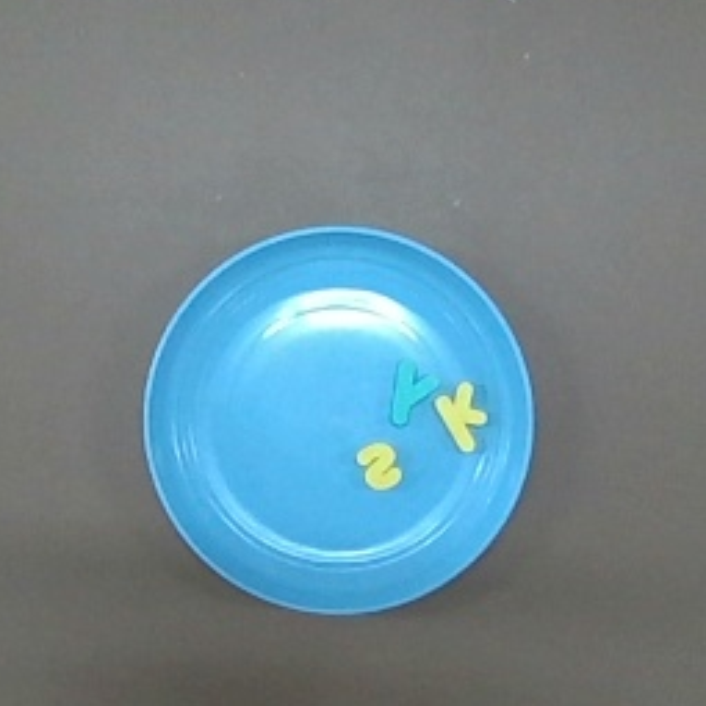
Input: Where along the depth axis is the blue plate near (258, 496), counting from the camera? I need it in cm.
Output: 56.2 cm
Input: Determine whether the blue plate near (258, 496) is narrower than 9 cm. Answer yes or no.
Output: No
